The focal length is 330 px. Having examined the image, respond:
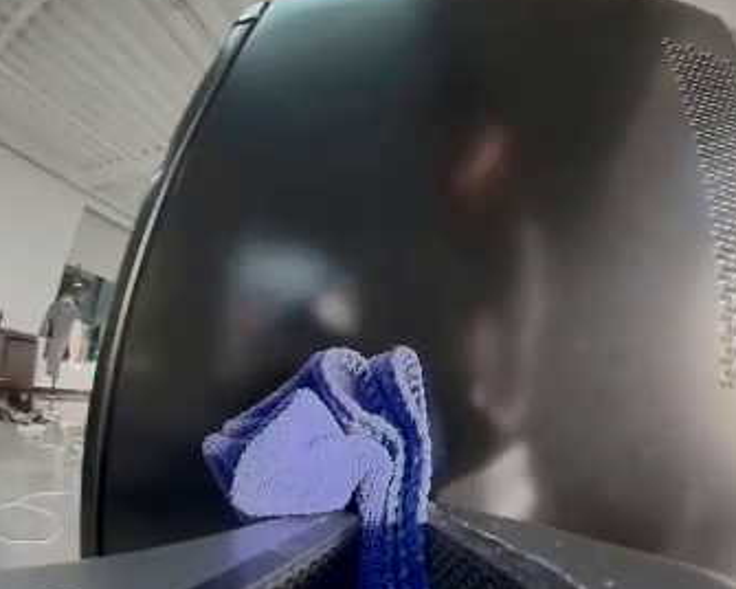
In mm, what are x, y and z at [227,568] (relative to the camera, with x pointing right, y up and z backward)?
(-33, -59, -56)

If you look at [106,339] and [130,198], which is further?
[130,198]

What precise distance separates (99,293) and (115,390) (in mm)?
5636

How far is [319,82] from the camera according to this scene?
0.164 m

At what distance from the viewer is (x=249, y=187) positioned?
0.499ft

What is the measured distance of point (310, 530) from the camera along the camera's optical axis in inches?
2.89

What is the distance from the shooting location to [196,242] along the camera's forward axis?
0.494 feet

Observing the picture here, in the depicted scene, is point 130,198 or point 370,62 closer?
point 370,62

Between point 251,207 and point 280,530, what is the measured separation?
0.130 m

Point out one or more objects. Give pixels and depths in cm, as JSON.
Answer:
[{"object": "crumpled blue knit cloth", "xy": [335, 453], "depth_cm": 8.7}]

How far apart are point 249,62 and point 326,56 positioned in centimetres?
5.4

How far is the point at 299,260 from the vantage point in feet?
0.450

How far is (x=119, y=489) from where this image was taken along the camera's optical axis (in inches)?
5.01

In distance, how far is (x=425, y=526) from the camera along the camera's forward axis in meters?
0.078

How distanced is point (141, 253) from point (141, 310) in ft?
0.110

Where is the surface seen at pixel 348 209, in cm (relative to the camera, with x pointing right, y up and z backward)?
(-0.8, 3.5, -13.9)

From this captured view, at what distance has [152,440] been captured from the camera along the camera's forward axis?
0.129 m
